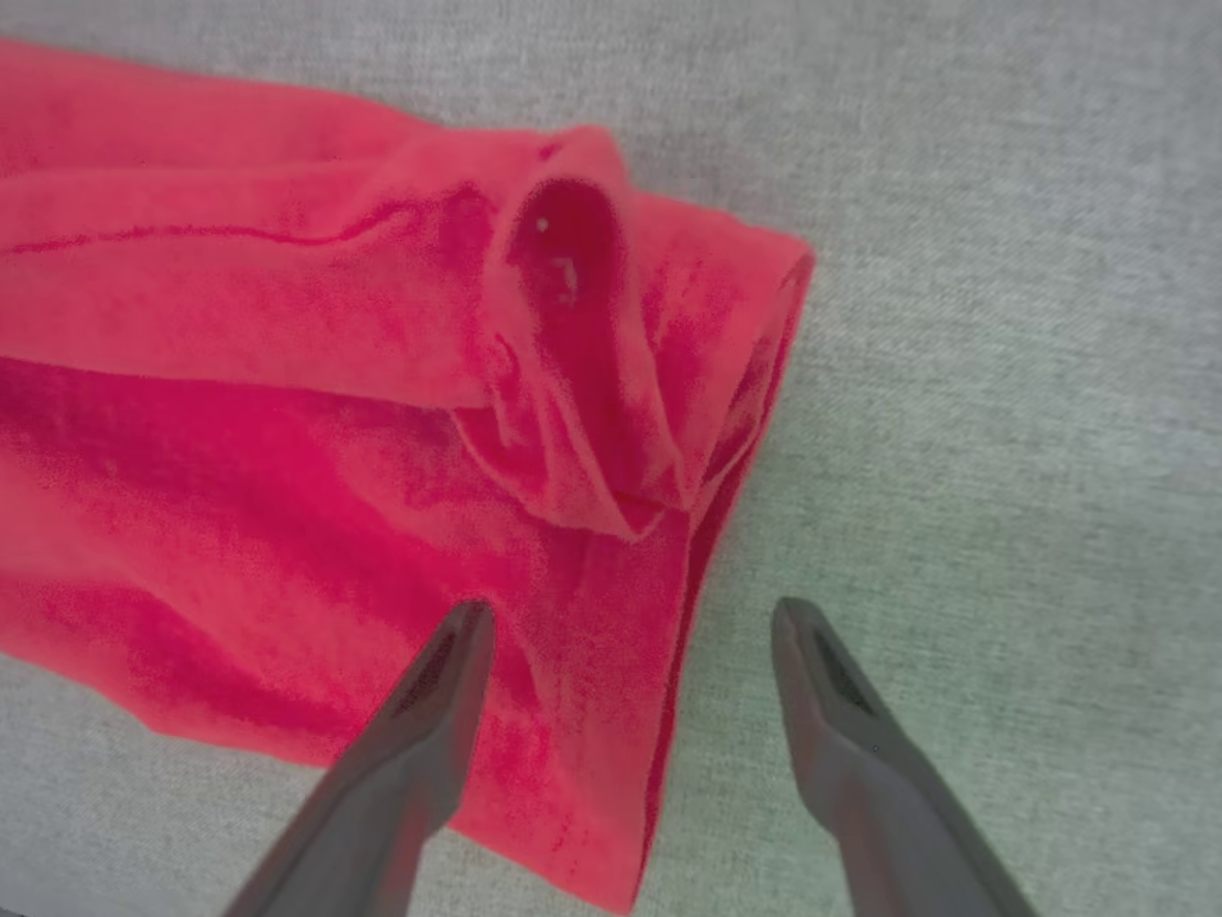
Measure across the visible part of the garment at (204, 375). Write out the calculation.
True size ~ 12.8 cm
Edges: (114, 699), (285, 88)
Size in the image = sqrt((285 - 114)**2 + (699 - 88)**2) = 634 px
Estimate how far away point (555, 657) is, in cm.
12.6
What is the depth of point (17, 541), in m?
0.139
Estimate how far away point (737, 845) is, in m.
0.134
